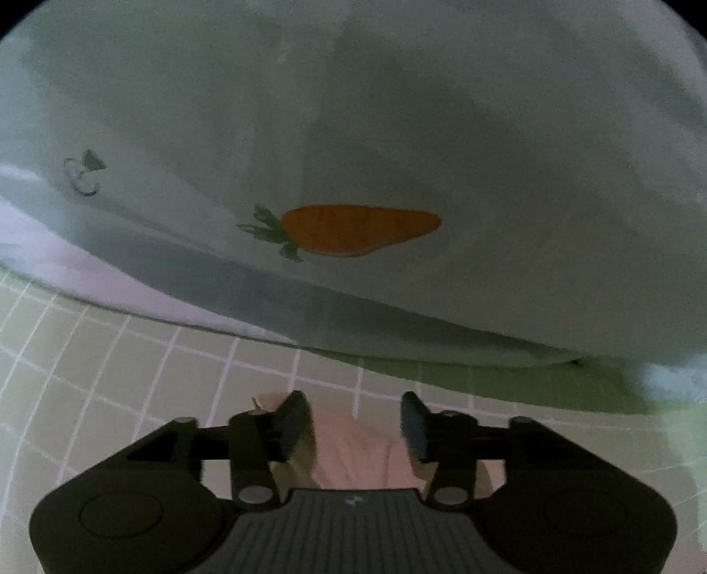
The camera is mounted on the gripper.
1. Please tell me the depth of the pink garment seen at (353, 441) as seen from the camera.
16.4 centimeters
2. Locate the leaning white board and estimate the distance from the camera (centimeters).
not in frame
3. Which of point (534, 247) and point (484, 390) is the camera farther from?
point (484, 390)
4. Where along the depth axis is point (246, 51), counting from the camera?
6.9 centimeters
